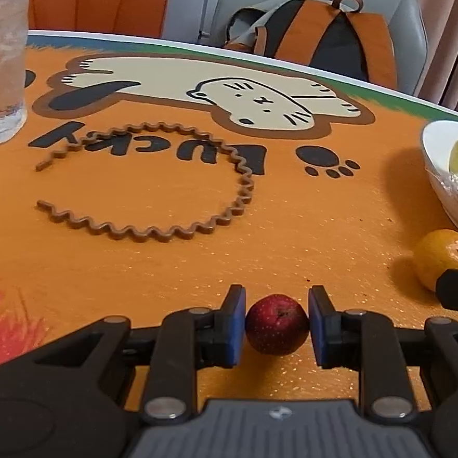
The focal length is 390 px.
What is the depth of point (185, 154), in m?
0.272
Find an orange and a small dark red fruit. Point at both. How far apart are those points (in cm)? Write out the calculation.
Orange: pixel (443, 249), depth ≈ 20.5 cm
Small dark red fruit: pixel (275, 322), depth ≈ 12.6 cm
Gap across the image ≈ 9.5 cm
Depth gap = 20.5 - 12.6 = 7.9 cm
Total distance = sqrt(gap across the image^2 + depth gap^2) = sqrt(9.5^2 + 7.9^2) = 12.4 cm
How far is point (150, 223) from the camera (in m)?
0.212
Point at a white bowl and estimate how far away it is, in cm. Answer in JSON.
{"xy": [440, 136], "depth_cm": 32.6}
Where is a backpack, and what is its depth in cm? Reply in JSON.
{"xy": [313, 33], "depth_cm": 70.5}
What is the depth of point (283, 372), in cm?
16.1
